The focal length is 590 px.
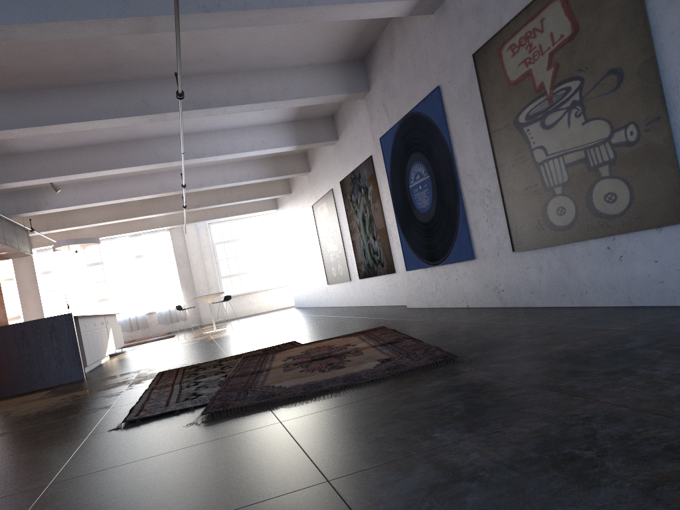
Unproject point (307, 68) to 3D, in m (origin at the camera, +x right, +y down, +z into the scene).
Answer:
(-0.89, -3.04, 8.97)

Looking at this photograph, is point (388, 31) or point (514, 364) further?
point (388, 31)

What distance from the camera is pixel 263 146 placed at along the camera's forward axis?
11.6 m

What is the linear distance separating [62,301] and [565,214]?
17690 millimetres

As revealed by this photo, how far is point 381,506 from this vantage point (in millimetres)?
1708

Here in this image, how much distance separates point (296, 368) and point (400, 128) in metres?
4.67

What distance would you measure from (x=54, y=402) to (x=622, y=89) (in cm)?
606

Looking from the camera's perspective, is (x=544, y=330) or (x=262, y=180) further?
(x=262, y=180)

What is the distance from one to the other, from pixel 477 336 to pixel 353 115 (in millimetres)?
7102

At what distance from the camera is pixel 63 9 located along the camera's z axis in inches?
211

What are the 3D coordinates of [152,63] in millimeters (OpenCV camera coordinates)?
(-2820, -2709, 7793)

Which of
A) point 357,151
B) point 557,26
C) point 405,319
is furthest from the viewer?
point 357,151

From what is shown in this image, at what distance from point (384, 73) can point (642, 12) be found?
4.93m

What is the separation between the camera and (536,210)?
220 inches

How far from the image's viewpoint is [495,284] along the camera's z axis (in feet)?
21.8

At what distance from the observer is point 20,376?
8.09 metres

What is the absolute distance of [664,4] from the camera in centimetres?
386

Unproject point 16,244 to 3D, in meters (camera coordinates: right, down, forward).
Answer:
(-7.70, -0.53, 13.01)

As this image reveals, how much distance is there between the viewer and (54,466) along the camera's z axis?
3.11 meters

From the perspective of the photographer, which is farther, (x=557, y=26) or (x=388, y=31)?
(x=388, y=31)

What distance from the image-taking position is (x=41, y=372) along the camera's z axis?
26.8 feet

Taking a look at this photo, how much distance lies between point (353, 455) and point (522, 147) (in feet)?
13.6

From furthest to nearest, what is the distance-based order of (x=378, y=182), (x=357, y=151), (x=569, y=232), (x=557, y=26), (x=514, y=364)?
(x=357, y=151), (x=378, y=182), (x=569, y=232), (x=557, y=26), (x=514, y=364)
